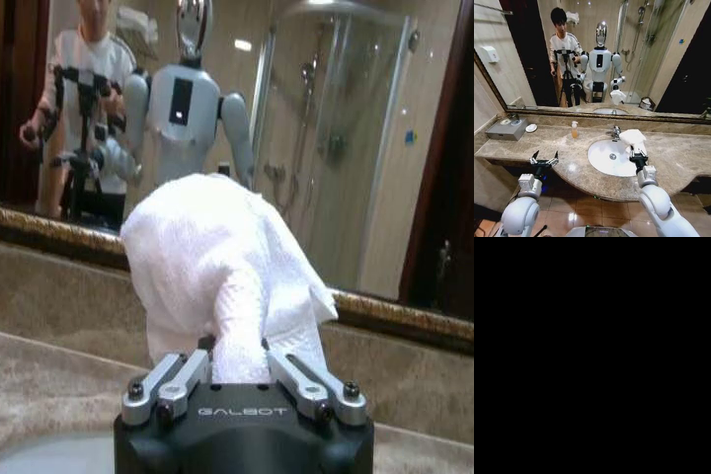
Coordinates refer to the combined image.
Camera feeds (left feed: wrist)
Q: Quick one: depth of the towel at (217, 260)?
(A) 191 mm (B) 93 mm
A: (A) 191 mm
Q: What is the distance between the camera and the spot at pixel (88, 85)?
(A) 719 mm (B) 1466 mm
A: (B) 1466 mm
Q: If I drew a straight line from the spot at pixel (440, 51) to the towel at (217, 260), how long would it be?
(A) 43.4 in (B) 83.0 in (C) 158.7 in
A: (B) 83.0 in
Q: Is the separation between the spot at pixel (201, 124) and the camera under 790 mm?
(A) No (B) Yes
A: (A) No
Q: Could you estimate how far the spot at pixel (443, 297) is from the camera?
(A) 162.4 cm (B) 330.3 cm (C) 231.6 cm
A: (A) 162.4 cm
